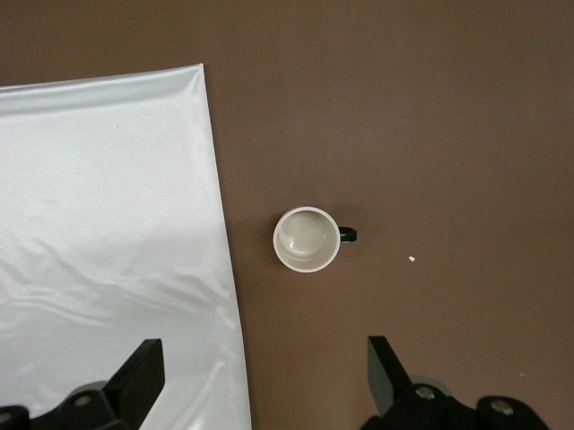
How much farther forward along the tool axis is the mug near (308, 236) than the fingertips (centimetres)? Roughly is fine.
41
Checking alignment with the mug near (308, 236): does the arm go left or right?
right
